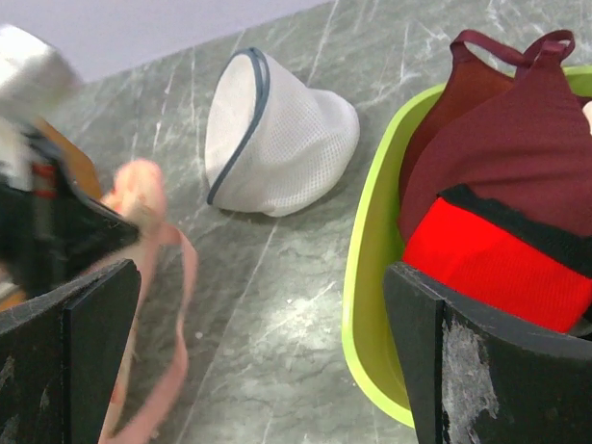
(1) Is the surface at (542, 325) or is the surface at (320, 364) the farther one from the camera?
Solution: surface at (320, 364)
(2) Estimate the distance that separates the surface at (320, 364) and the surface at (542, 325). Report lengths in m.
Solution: 0.176
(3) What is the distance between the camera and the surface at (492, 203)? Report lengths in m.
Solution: 0.293
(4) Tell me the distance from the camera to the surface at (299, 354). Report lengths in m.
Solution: 0.367
